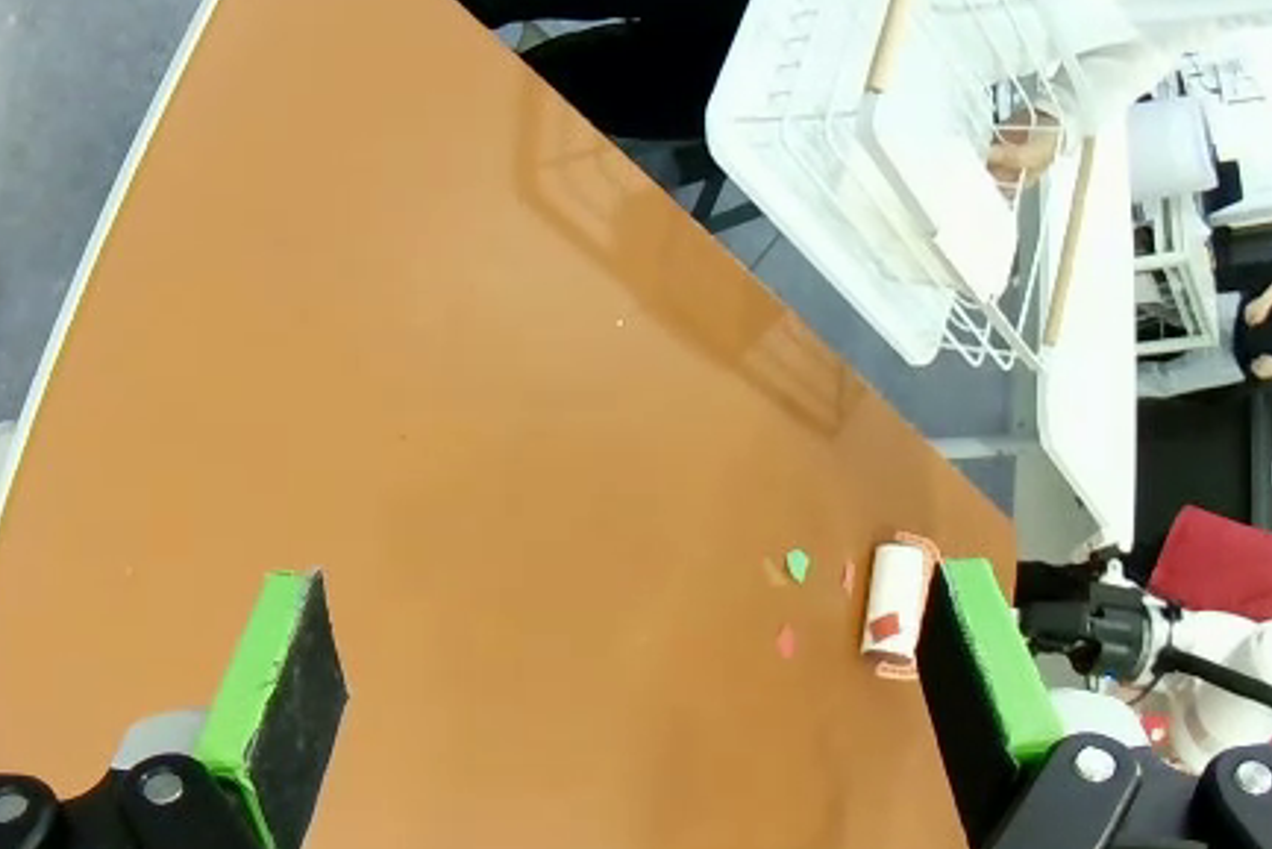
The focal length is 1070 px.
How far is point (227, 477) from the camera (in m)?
0.452
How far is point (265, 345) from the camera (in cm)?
47.8
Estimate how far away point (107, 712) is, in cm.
38.5
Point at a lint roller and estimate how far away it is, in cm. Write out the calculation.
Pixel: (906, 559)
Opposite edges: (882, 677), (910, 535)
Size in pixels = sqrt((910 - 882)^2 + (677 - 535)^2) = 145 px
Real size: about 13.6 cm
Depth = focal length * real size / size in pixels = 1070 * 13.6 / 145 = 100.4 cm
